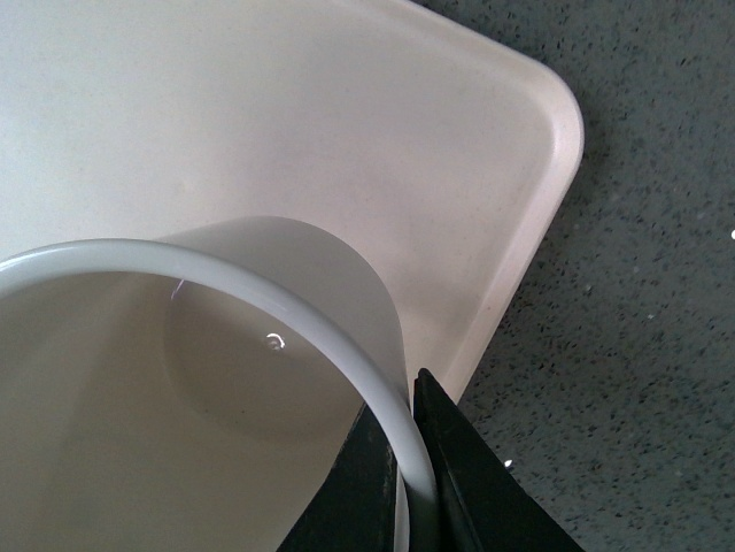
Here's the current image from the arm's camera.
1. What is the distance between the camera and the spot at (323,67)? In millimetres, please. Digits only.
195
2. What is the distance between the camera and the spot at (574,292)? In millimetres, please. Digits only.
200
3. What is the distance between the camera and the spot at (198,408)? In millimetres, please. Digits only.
158
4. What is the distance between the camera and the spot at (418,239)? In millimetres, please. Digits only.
199
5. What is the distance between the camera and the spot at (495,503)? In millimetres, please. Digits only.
63
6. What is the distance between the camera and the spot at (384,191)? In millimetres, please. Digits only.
198
